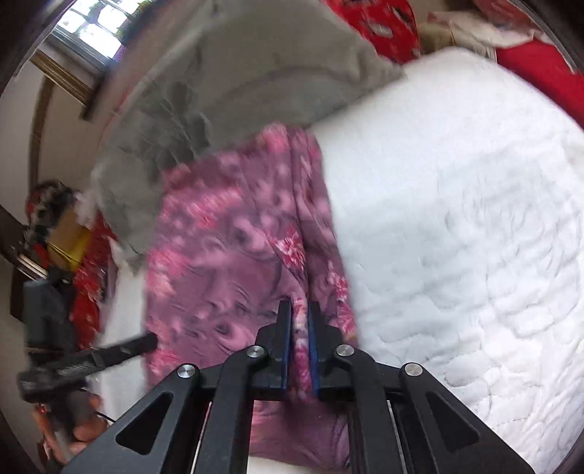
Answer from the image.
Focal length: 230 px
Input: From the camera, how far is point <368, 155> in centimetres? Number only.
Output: 16.4
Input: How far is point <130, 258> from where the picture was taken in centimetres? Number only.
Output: 41.0
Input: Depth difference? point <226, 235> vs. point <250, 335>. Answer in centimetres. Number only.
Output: 4.4
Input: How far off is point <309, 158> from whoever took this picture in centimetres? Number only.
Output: 18.4
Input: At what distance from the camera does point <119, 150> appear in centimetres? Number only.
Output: 28.9
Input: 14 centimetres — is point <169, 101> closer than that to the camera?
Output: no
